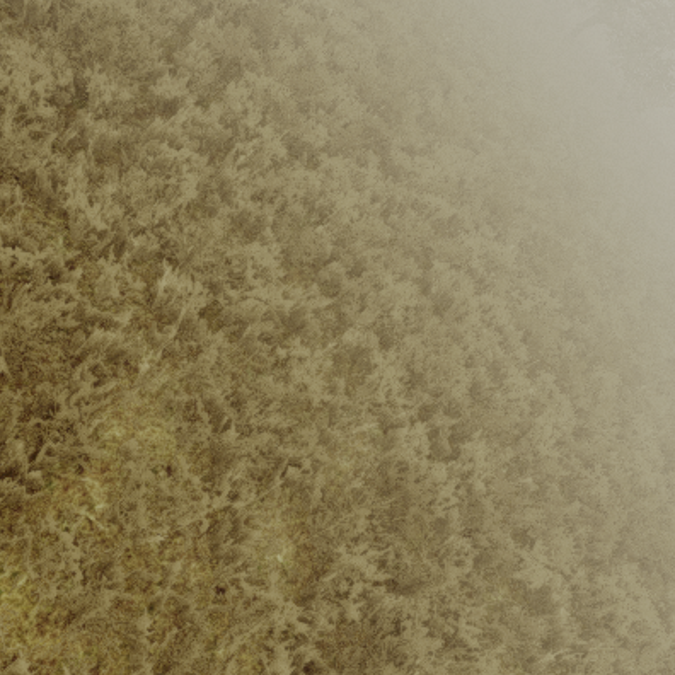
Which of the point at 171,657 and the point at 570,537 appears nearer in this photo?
the point at 171,657

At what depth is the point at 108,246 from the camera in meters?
4.75

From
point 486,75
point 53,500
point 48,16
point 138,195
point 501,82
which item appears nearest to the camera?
point 53,500

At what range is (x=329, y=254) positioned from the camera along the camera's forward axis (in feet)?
20.3

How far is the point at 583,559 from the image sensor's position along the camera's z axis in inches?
264

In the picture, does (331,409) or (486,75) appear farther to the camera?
(486,75)

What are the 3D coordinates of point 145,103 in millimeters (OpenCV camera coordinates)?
(-1861, -2340, 5437)

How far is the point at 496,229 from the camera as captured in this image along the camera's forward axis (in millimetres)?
9144

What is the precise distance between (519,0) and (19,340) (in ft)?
78.1

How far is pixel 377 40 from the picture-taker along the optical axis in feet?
31.4

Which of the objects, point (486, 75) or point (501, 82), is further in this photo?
point (501, 82)

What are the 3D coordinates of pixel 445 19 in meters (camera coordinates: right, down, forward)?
(2.70, -7.96, 12.44)

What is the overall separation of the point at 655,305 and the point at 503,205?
5.57m

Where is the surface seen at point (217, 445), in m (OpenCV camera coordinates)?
(-0.88, 0.79, 4.55)

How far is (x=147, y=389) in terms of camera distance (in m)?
4.49

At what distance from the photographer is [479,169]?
31.5 feet

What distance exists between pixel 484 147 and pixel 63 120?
26.4ft

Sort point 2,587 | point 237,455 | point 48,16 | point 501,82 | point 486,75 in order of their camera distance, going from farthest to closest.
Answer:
point 501,82 > point 486,75 > point 48,16 > point 237,455 > point 2,587

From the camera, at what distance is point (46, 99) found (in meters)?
5.10

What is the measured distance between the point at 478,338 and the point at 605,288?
6045 mm

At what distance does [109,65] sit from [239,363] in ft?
10.0

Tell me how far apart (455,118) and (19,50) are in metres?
6.66

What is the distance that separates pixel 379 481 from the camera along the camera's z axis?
5.07 metres
